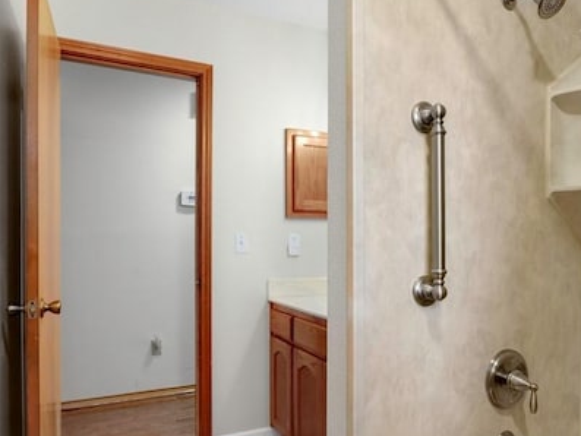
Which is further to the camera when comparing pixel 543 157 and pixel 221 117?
pixel 221 117

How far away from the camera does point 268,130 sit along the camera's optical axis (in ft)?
9.25

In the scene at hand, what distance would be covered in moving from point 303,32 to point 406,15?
1908mm

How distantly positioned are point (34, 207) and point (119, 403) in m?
2.39

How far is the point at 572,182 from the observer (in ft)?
4.62

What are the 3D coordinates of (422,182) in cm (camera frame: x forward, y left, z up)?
(117, -33, 9)

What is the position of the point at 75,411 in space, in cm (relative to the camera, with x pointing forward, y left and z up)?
(329, 148, -135)

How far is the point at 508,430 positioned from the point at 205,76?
2.23 meters

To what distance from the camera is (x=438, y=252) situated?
1123 mm

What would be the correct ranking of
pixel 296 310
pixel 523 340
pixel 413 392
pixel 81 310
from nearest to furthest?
pixel 413 392 < pixel 523 340 < pixel 296 310 < pixel 81 310

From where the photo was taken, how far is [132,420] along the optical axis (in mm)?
3109

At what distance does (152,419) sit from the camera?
3.13m

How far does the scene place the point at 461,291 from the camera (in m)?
1.23

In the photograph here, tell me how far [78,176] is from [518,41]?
3.02 metres

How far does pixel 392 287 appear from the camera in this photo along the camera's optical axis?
1.11 metres

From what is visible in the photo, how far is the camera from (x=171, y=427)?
297 cm

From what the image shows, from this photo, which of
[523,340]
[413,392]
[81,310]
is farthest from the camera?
[81,310]

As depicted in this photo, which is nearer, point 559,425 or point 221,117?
point 559,425

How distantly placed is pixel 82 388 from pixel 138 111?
205 centimetres

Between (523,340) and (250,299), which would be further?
(250,299)

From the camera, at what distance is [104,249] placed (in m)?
3.53

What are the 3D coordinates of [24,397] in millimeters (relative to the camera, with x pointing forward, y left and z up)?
(2021, 1121, -760)

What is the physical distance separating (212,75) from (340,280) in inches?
75.5
